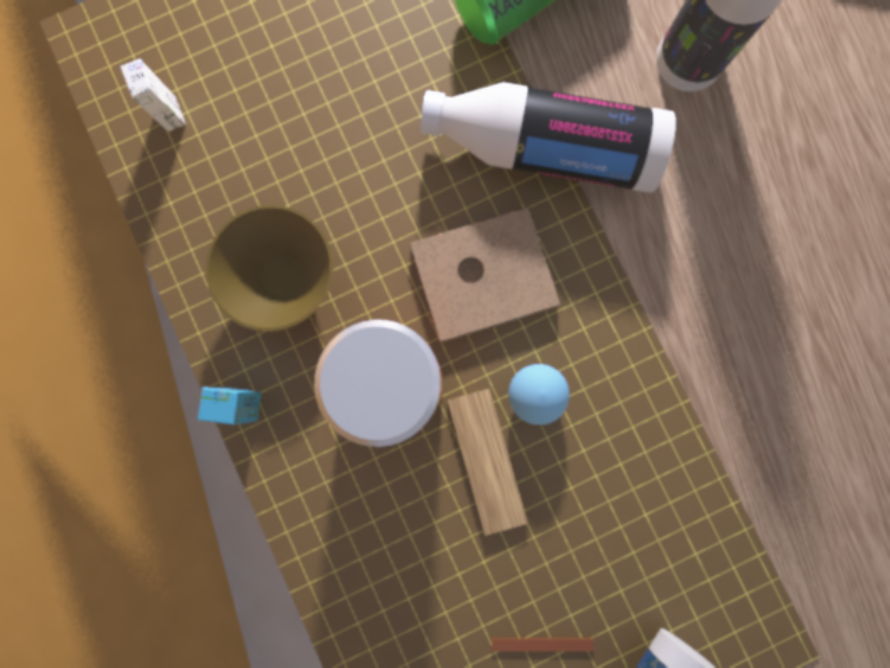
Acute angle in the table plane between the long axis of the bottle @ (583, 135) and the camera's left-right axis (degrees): 10
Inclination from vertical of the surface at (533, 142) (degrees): 51
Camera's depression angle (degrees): 85
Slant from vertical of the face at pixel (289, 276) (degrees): 90
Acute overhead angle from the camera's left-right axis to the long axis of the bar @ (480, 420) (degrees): 74
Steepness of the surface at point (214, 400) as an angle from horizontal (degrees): 0
